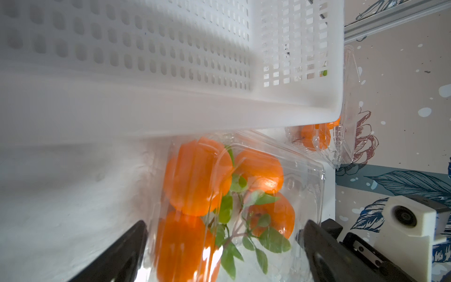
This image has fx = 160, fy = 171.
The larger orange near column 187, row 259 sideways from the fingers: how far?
left by 2.8 centimetres
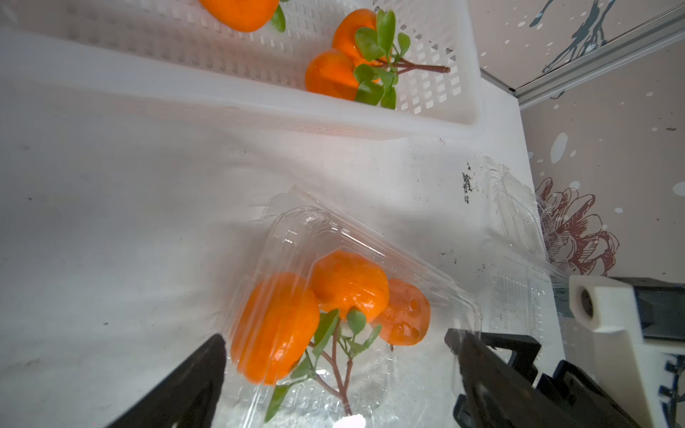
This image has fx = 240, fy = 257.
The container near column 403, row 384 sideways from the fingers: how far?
right by 6.7 centimetres
